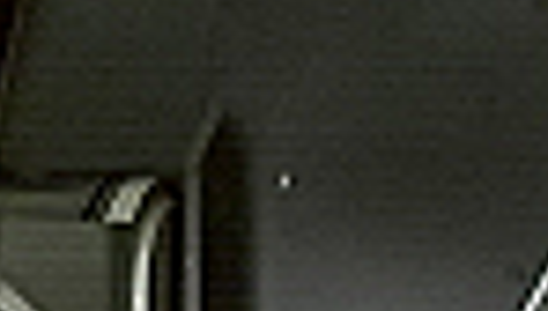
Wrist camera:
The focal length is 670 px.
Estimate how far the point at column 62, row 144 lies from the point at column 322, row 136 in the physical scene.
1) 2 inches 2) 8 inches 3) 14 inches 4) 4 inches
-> 2) 8 inches
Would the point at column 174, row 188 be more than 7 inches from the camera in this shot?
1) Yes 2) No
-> 1) Yes
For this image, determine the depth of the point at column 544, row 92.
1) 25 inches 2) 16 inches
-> 2) 16 inches
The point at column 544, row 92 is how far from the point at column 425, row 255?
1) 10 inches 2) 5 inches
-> 2) 5 inches
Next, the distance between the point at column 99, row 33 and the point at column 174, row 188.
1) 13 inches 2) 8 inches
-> 2) 8 inches
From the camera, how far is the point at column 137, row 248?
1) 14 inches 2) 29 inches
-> 1) 14 inches
